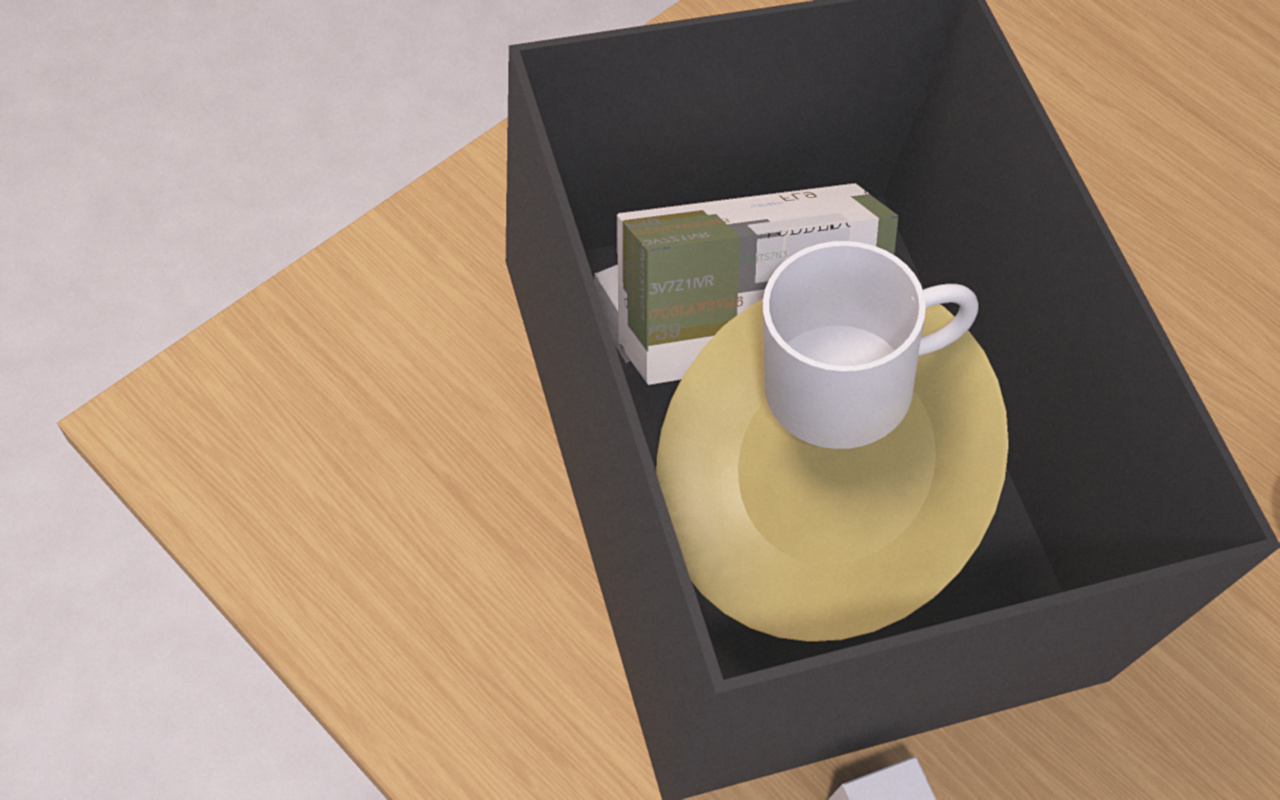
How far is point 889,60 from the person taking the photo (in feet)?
2.972

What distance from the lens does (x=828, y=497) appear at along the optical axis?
82.2cm

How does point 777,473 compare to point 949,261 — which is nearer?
point 777,473

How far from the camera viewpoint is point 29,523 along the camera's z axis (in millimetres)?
1749

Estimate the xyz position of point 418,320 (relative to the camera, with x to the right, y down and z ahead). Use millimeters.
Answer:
(-155, -56, 960)

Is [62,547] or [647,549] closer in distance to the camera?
[647,549]

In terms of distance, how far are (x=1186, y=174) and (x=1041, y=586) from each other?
397mm

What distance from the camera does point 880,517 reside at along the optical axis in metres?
0.802

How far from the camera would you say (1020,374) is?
2.945ft

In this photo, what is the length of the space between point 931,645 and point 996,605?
25.2 centimetres

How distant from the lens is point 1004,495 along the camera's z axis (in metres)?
0.933

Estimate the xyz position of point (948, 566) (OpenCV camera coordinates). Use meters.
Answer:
(0.170, 0.092, 0.756)

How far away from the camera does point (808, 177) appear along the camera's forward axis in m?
0.998

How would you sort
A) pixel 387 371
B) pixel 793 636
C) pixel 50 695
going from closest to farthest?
pixel 793 636, pixel 387 371, pixel 50 695

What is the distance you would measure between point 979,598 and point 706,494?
197 millimetres

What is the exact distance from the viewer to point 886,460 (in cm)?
81.0

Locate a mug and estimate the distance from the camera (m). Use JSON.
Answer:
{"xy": [849, 327], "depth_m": 0.821}

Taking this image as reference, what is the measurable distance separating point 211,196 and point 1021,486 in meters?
1.454
